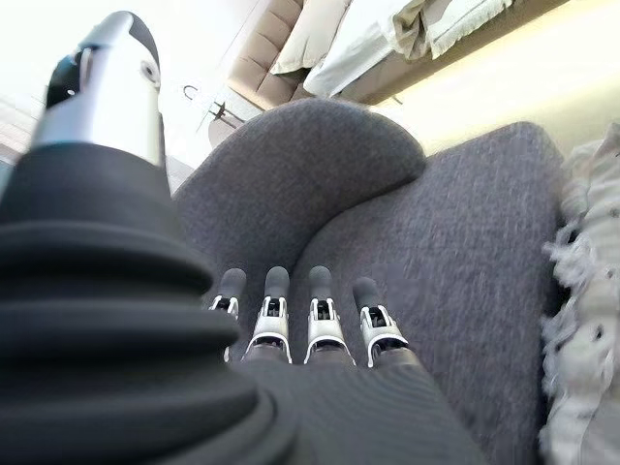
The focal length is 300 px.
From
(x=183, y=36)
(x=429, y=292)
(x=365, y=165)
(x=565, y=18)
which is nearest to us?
(x=429, y=292)

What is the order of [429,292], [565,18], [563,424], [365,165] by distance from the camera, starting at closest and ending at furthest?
[563,424] < [429,292] < [365,165] < [565,18]

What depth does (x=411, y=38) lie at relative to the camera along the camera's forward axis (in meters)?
1.163

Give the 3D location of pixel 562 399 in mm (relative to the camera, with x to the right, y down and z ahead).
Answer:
(270, 182, 299)

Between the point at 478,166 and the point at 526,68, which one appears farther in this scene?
the point at 526,68

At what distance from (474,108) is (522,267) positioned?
1.018 metres

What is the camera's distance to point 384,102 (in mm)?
1542

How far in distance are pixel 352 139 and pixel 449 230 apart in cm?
26.1

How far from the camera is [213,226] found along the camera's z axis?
818 mm

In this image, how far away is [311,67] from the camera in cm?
196.1

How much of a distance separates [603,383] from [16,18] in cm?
240.1

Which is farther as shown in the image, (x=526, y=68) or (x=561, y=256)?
(x=526, y=68)

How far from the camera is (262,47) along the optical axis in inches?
80.55

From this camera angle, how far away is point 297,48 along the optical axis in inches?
75.81

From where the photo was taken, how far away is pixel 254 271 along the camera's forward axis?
2.677 ft

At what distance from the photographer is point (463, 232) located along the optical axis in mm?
445

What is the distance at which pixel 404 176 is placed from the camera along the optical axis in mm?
620

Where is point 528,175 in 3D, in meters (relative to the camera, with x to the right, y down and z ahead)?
(0.341, -0.054, 0.432)

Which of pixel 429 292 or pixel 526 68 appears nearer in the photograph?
pixel 429 292

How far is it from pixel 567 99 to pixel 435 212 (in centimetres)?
73.0

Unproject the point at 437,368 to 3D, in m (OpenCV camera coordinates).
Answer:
(0.184, 0.188, 0.373)

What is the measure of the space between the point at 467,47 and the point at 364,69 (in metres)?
0.625

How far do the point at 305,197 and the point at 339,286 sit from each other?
0.259 m
